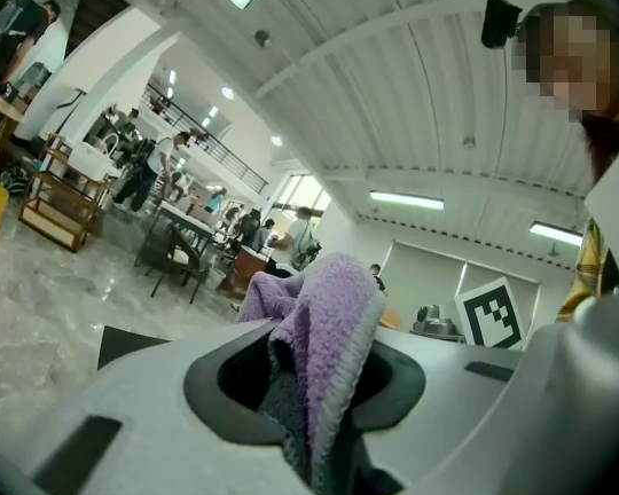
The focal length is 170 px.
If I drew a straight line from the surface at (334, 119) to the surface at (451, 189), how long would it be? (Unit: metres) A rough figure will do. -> 1.89 m.
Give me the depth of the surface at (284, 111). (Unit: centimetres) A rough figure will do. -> 223 cm.
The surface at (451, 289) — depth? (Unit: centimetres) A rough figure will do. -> 310 cm.
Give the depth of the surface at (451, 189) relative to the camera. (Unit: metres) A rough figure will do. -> 1.96 m.
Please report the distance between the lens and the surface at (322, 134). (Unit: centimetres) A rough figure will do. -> 243 cm.
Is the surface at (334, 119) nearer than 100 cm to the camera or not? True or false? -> False.
